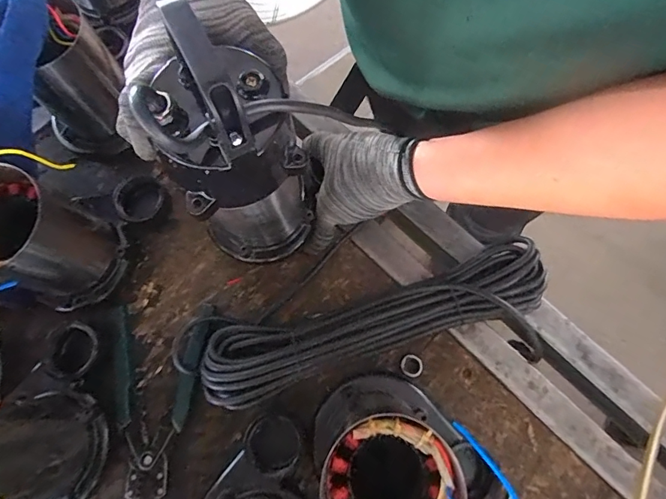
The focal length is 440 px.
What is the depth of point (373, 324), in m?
0.433
